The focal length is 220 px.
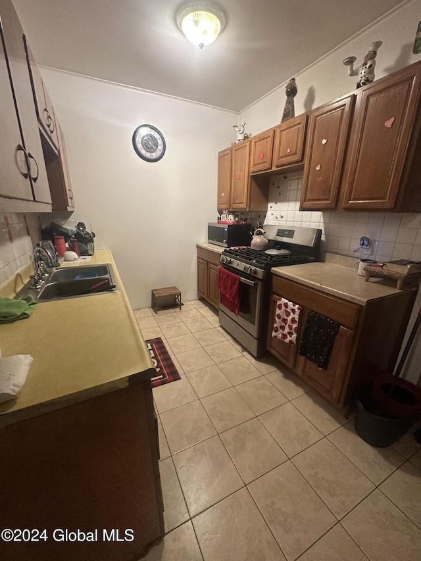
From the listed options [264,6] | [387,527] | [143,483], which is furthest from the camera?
[264,6]

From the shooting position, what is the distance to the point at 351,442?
1368 mm

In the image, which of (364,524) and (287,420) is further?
(287,420)

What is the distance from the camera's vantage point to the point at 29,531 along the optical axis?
0.65 metres

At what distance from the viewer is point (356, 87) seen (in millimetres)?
1615

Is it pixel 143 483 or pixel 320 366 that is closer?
pixel 143 483

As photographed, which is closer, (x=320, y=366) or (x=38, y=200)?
(x=38, y=200)

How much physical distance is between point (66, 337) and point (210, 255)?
2173 millimetres

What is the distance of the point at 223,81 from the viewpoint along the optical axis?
2277 mm

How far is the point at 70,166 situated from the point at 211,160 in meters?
1.72

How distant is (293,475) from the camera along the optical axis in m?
1.20

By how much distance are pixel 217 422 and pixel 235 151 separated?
9.27ft

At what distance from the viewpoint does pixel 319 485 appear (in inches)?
45.6

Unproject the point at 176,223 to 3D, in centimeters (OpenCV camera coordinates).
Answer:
(-47, -79, 303)

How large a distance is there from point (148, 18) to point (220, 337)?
2713 millimetres

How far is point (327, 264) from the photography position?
196 centimetres

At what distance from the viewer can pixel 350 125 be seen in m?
1.52

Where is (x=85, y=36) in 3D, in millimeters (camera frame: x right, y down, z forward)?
(-982, -1912, 1711)

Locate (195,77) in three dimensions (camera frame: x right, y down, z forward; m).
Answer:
(-0.15, -2.05, 2.21)

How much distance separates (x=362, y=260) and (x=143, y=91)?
9.41ft

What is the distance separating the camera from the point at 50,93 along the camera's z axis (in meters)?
2.15

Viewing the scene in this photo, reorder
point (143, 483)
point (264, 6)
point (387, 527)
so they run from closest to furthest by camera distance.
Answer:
1. point (143, 483)
2. point (387, 527)
3. point (264, 6)

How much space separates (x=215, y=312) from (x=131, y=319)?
2.17m
